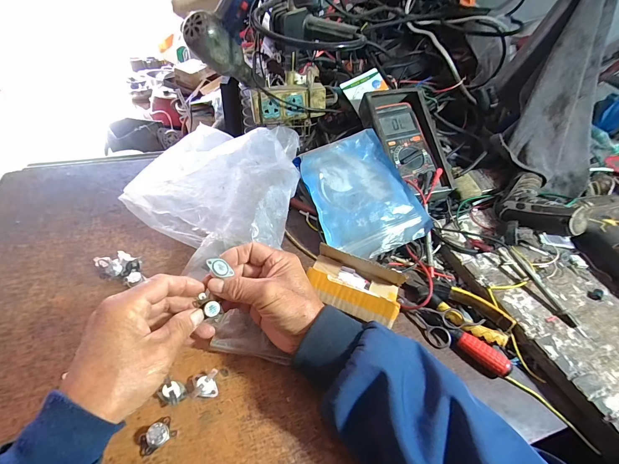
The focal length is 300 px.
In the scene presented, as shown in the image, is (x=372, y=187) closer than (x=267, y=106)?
Yes

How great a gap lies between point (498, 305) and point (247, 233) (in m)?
0.334

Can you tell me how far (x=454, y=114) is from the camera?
75.7cm

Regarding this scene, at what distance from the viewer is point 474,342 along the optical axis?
0.359 meters

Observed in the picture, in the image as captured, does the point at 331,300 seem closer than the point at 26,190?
Yes

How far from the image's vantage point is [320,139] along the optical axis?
0.658 meters

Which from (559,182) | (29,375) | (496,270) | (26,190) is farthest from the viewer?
(559,182)

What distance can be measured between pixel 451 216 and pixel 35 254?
0.624 meters

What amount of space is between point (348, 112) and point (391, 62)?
0.883 ft

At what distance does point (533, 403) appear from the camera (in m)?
0.339

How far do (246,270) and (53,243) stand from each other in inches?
12.08

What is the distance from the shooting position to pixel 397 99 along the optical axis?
592 mm

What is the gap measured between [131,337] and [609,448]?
0.454 metres

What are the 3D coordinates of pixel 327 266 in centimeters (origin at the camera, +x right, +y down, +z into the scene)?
(2.3, 4.3, 38.5)

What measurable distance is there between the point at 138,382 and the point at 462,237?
45.8 cm

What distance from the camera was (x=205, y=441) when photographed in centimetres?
28.5

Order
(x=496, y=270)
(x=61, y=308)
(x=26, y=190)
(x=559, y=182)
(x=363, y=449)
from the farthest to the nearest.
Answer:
1. (x=559, y=182)
2. (x=26, y=190)
3. (x=496, y=270)
4. (x=61, y=308)
5. (x=363, y=449)

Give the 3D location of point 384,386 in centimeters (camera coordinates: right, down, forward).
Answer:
(6.2, 12.8, 25.1)

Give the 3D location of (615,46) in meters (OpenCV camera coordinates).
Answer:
(0.799, -0.484, 0.792)

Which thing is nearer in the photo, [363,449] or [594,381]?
[363,449]

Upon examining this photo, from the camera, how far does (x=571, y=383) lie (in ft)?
1.076

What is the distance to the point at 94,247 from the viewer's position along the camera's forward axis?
17.02 inches

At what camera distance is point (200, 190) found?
1.276 ft
